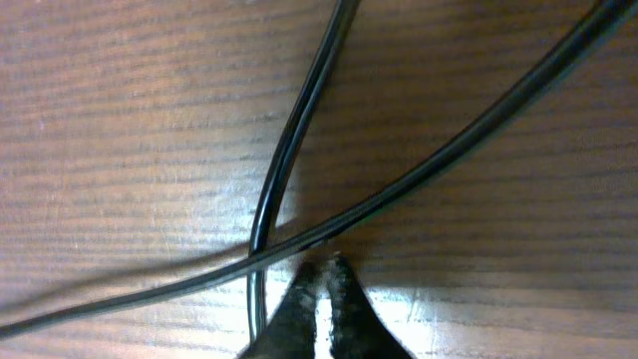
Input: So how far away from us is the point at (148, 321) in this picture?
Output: Roughly 11.6 cm from the viewpoint.
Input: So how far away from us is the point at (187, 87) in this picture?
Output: Roughly 9.1 cm from the viewpoint.
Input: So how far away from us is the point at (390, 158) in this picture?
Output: Roughly 8.7 cm from the viewpoint.
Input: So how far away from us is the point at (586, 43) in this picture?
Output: Roughly 7.2 cm from the viewpoint.
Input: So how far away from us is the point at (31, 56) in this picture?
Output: Roughly 9.7 cm from the viewpoint.
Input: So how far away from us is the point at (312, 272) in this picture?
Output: Roughly 9.9 cm from the viewpoint.
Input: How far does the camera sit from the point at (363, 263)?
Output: It's roughly 9.6 cm from the lens.
